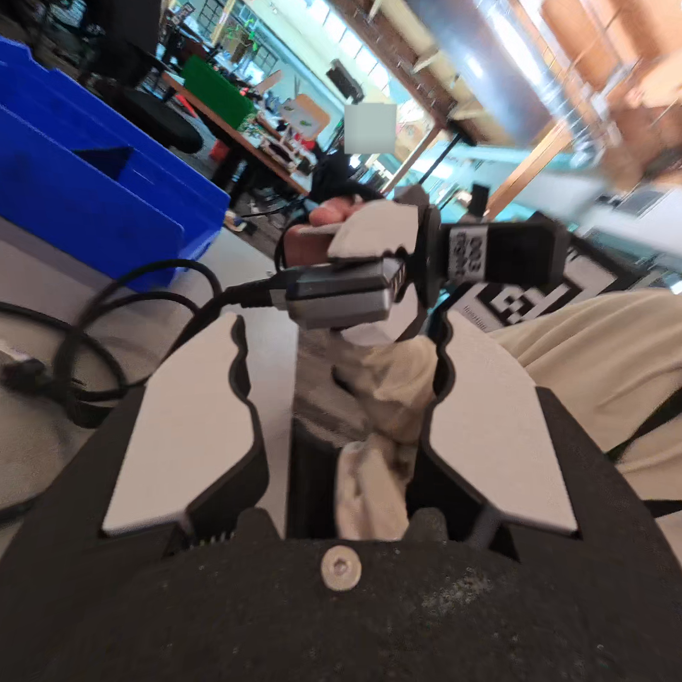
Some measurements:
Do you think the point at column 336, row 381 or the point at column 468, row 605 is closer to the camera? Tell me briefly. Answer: The point at column 468, row 605 is nearer the lens.
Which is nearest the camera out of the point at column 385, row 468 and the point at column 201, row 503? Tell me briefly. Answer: Pretty sure it's the point at column 201, row 503.
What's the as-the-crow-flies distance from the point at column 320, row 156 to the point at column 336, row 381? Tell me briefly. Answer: Roughly 399.4 cm in a straight line.
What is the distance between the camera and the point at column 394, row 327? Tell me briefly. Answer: Around 18.5 cm.
